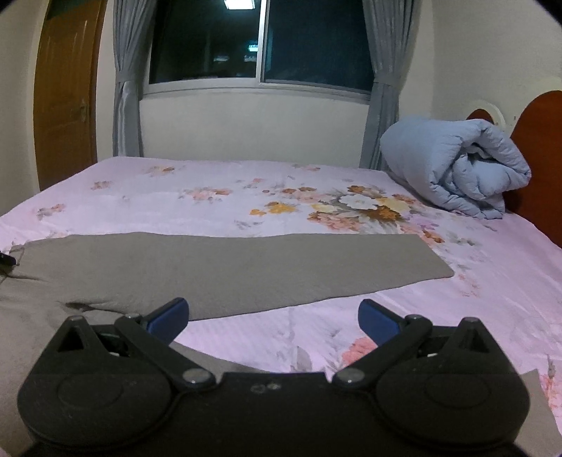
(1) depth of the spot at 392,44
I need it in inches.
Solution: I'd estimate 46.9 inches.
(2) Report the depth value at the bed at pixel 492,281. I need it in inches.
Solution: Roughly 15.2 inches.
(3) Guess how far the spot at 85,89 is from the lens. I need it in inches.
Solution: 51.3 inches, roughly.
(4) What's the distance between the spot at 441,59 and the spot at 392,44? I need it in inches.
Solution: Around 15.6 inches, point to point.
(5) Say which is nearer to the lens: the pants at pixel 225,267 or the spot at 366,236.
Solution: the pants at pixel 225,267
